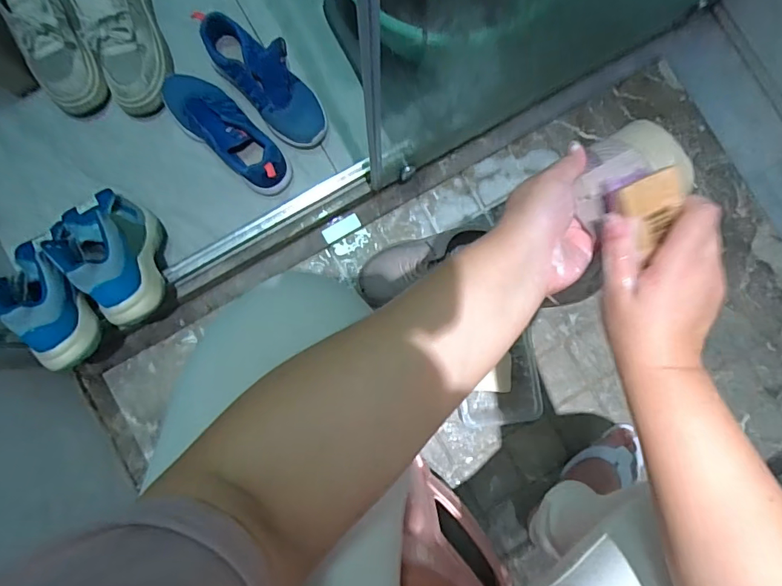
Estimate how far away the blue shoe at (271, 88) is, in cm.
83.2
